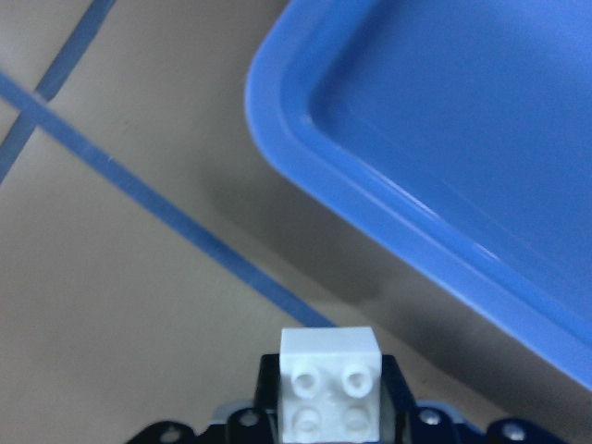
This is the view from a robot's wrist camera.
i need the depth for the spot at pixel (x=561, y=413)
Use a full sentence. The photo places the spot at pixel (x=561, y=413) at a depth of 22.6 centimetres.
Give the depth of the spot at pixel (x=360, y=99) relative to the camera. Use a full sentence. In this image, the depth of the spot at pixel (x=360, y=99) is roughly 20.8 centimetres.
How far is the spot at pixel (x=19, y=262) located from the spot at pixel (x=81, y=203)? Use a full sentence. Between the spot at pixel (x=19, y=262) and the spot at pixel (x=81, y=203), the distance is 4.9 centimetres.
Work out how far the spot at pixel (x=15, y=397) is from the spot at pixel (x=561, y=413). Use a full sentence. The distance from the spot at pixel (x=15, y=397) to the spot at pixel (x=561, y=413) is 30.2 centimetres.
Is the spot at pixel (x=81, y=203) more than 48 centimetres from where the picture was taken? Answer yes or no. no
